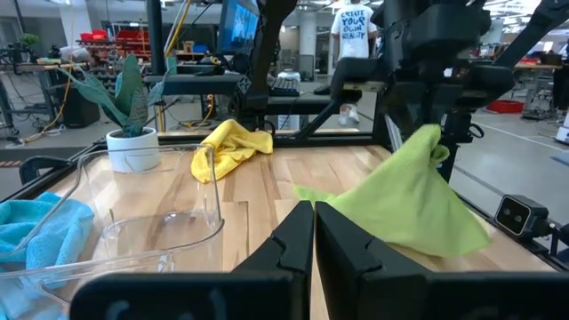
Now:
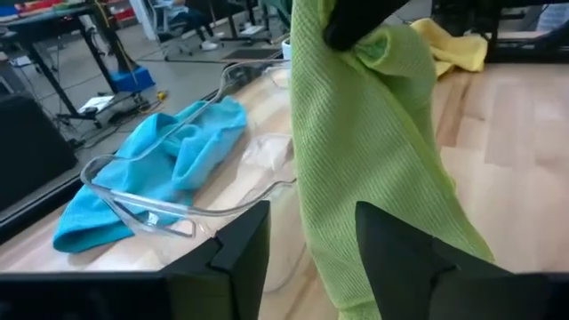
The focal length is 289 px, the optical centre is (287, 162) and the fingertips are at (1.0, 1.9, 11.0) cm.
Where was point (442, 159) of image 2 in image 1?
[276, 207]
